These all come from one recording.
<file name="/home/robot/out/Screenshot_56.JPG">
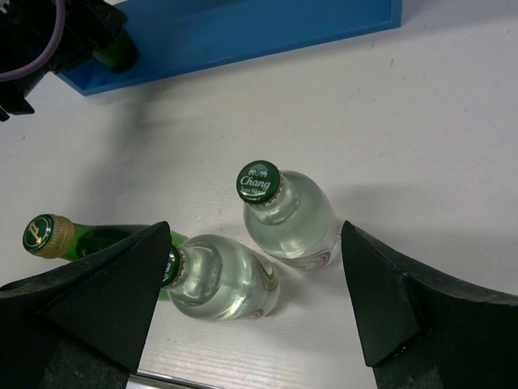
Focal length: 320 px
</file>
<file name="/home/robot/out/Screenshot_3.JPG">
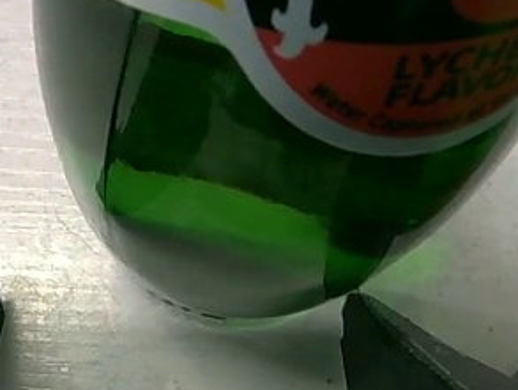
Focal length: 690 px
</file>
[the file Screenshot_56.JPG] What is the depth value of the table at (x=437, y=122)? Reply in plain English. From where the picture was taken, the table at (x=437, y=122) is about 13.1 inches away.
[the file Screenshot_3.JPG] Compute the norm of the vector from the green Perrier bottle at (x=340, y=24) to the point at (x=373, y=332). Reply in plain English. A string stretched from the green Perrier bottle at (x=340, y=24) to the point at (x=373, y=332) would measure 2.9 inches.
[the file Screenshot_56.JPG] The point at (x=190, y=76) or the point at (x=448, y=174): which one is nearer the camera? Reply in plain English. Looking at the point at (x=190, y=76) and the point at (x=448, y=174), what sits nearer the lens is the point at (x=448, y=174).
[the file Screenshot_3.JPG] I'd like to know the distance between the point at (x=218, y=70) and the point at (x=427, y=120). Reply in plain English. Measured point to point, the point at (x=218, y=70) and the point at (x=427, y=120) are 0.9 inches apart.
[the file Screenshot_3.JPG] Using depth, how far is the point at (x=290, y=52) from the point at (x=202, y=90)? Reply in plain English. The point at (x=202, y=90) lies at a distance from the point at (x=290, y=52) of about 0.4 inches.
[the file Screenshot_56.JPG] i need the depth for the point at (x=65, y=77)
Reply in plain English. The depth of the point at (x=65, y=77) is 19.8 inches.
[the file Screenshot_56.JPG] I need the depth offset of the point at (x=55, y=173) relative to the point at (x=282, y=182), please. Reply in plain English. The depth offset of the point at (x=55, y=173) relative to the point at (x=282, y=182) is 12.4 inches.
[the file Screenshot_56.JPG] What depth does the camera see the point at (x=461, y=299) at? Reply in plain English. The range from the camera to the point at (x=461, y=299) is 2.4 inches.
